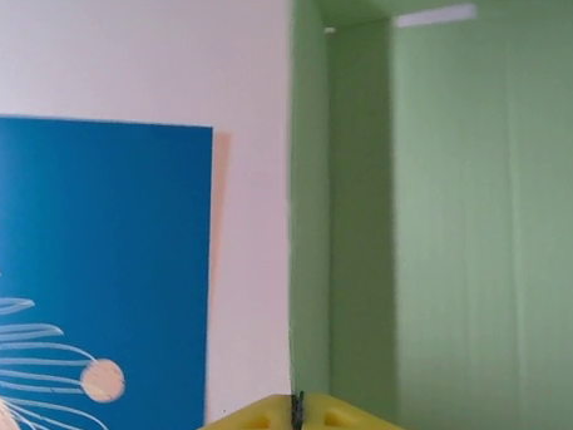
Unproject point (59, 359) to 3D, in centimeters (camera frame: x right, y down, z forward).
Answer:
(-19.6, 12.4, 41.9)

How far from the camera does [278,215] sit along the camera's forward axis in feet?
1.503

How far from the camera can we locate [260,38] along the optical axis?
0.475 m

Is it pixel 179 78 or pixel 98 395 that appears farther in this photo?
pixel 179 78

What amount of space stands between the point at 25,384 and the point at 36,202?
0.513 feet

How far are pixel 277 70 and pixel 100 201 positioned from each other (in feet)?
0.664

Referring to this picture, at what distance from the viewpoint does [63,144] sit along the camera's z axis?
0.441 metres

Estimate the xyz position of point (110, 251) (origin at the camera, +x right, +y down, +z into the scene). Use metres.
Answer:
(-0.155, 0.032, 0.436)

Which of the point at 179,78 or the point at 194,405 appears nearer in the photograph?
the point at 194,405

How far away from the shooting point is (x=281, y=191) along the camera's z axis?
18.14 inches

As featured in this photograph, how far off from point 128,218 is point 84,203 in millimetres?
40

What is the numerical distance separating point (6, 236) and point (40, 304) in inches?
2.57

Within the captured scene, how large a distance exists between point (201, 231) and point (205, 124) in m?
0.098

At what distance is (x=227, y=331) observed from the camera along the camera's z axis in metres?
0.440

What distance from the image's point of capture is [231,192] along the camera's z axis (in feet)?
1.493

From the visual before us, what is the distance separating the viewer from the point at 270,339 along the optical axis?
0.444m

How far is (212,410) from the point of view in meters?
0.431

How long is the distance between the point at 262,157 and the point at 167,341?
18.8cm

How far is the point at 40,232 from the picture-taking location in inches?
16.91

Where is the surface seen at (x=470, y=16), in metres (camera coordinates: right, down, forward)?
(0.048, -0.051, 0.129)
